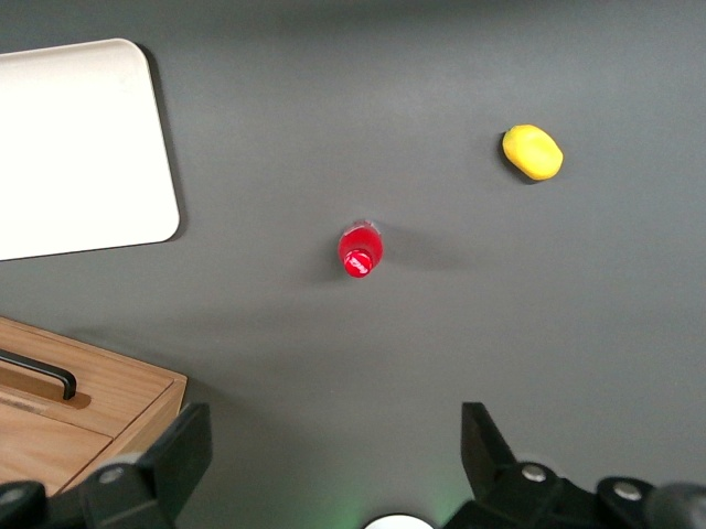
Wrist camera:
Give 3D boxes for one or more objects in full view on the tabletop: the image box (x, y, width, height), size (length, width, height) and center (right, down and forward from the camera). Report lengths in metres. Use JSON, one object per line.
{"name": "red bottle", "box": [339, 220, 45, 59], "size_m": [0.047, 0.045, 0.149], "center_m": [0.010, -0.026, 0.526]}

